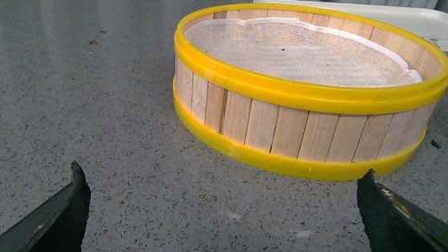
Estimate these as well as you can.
Would the basket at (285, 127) remain out ahead of the end effector after it moves 20 cm forward? (Y/N)
N

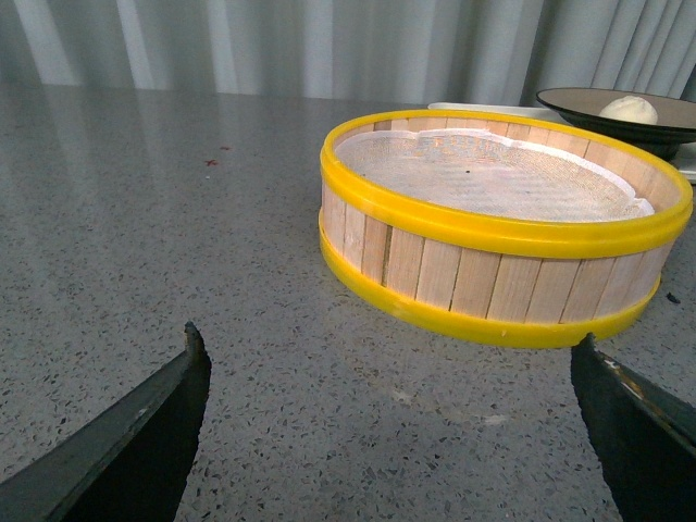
Would the basket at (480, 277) remain out ahead of the end effector after it moves 20 cm forward? (Y/N)
N

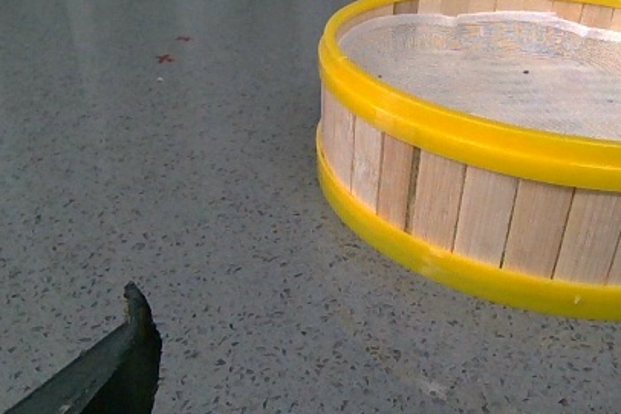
Would the basket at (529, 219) remain out ahead of the end effector after it moves 20 cm forward? (Y/N)
N

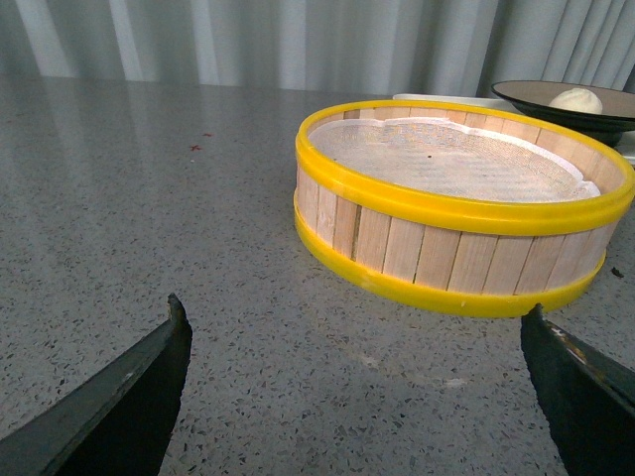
Would the basket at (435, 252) remain out ahead of the end effector after it moves 21 cm forward? (Y/N)
N

